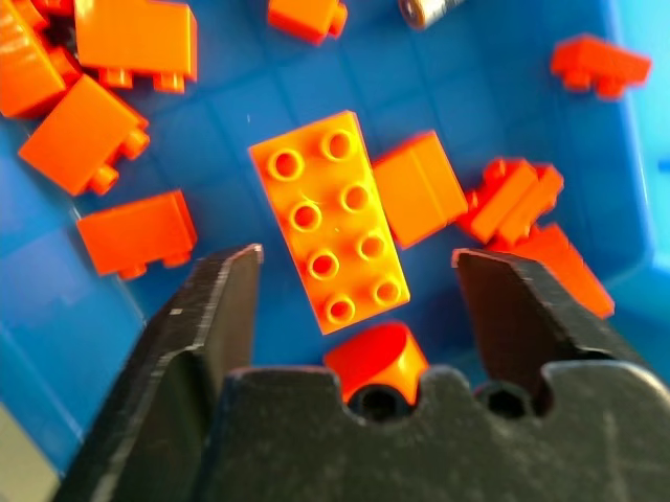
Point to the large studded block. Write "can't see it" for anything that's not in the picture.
x=333, y=220

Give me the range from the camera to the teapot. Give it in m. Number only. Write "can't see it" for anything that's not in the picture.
can't see it

